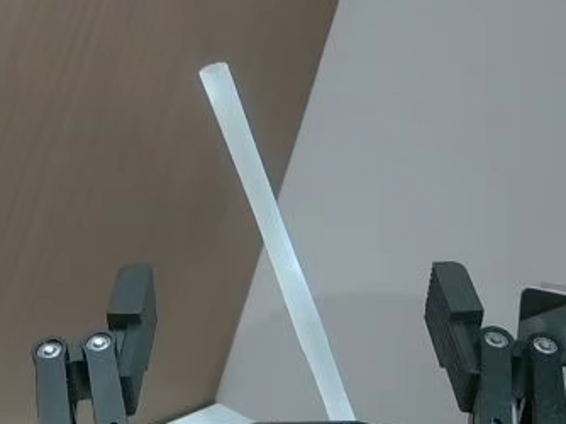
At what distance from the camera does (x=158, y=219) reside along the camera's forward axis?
2.237 feet

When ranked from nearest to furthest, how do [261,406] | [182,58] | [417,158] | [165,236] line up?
1. [182,58]
2. [165,236]
3. [417,158]
4. [261,406]

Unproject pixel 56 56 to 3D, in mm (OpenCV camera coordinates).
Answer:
(-169, -116, 485)

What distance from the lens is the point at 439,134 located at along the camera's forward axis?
2.754 ft

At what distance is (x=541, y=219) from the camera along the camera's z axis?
0.798 m

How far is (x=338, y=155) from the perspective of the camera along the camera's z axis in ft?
2.931

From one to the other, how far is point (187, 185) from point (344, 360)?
1.110 ft

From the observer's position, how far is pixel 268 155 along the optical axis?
2.824ft

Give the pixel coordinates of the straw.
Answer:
(270,231)

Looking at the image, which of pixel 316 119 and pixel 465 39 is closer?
pixel 465 39

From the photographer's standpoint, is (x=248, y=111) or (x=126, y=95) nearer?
(x=126, y=95)

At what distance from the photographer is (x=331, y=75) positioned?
2.931 ft

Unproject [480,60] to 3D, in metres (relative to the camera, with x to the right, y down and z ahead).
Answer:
(0.244, -0.188, 0.814)

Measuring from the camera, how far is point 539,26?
78.2 cm

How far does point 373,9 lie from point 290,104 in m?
0.168

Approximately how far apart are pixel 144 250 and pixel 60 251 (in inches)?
4.96

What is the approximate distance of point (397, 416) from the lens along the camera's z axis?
86.7 cm

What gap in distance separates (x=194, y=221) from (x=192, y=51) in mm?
199
